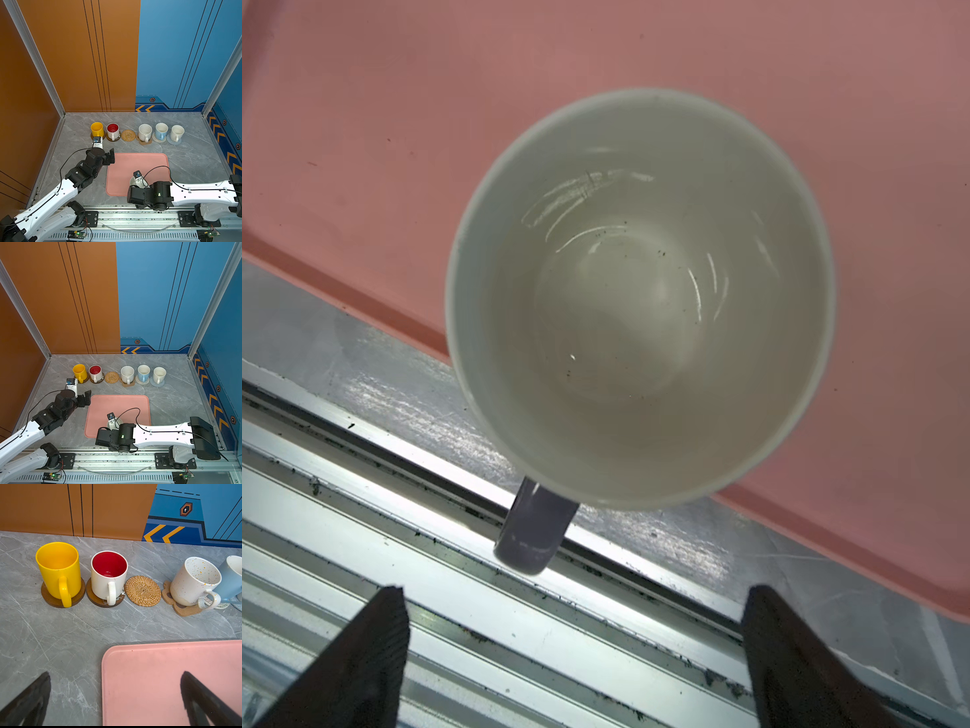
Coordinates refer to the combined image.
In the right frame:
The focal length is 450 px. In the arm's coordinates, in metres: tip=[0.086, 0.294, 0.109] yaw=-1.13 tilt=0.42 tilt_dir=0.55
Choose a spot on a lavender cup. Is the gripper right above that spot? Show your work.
Lavender cup: pixel (639, 300)
Spot straight below the gripper: (588, 466)
Error right in the picture: about 0.021 m
Error up in the picture: about 0.065 m
Picture right, in the arm's axes = (cos(yaw), sin(yaw)) = (cos(-1.13), sin(-1.13)) = (0.427, -0.904)
Picture up, in the arm's axes = (-sin(yaw), cos(yaw)) = (0.904, 0.427)
Move = error right * picture right + error up * picture up = 0.021 * (0.427, -0.904) + 0.065 * (0.904, 0.427) = (0.068, 0.009) m
New position = tip + move = (0.086, 0.294) + (0.068, 0.009) = (0.154, 0.303) m
Length of the move = sqrt(0.068^2 + 0.009^2) = 0.069 m
Lined up (within 0.02 m)? 0.069 >= 0.02, so no
